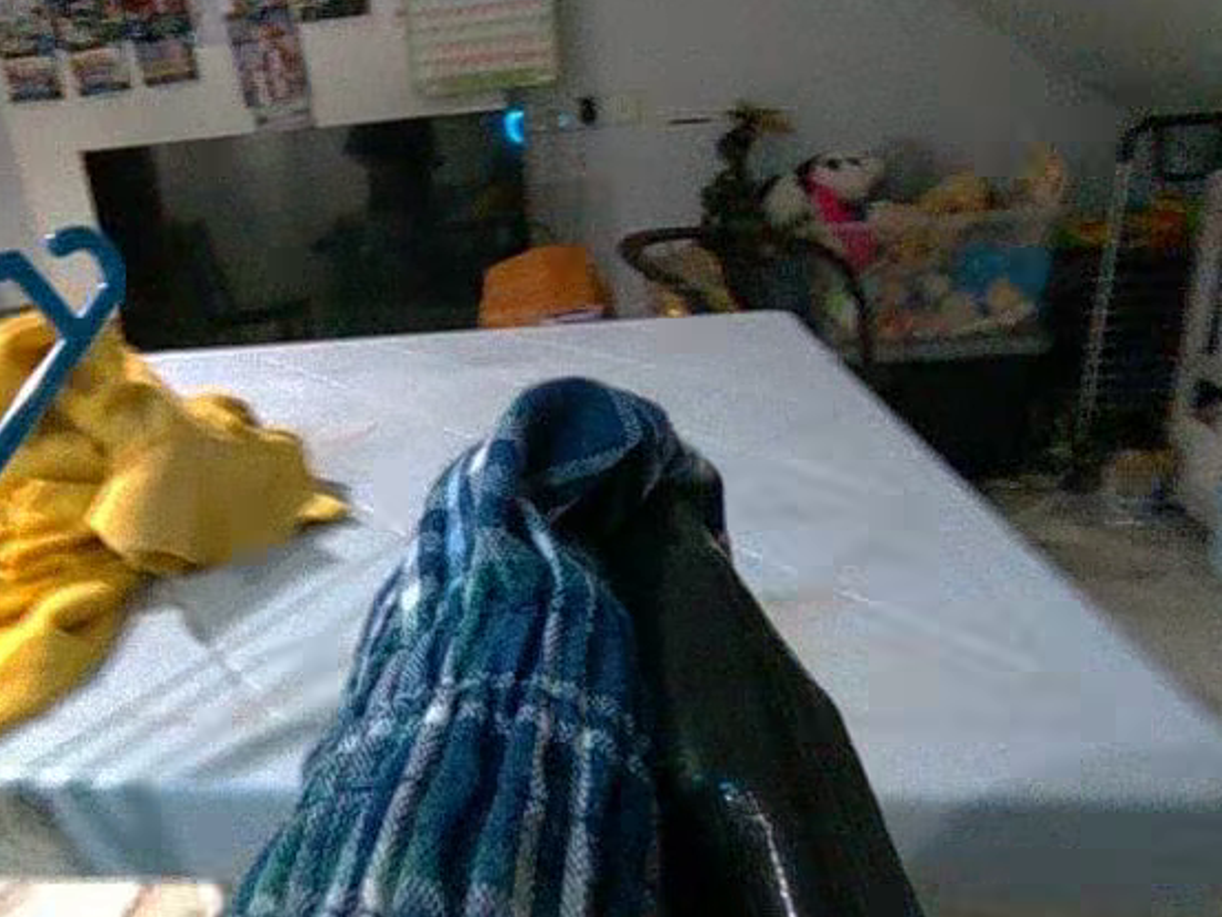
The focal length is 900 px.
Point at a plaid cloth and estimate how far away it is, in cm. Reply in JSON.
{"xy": [467, 838], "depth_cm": 6.1}
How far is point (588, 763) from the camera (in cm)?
6.5
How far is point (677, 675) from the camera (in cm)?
6.5
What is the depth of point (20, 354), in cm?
42.1
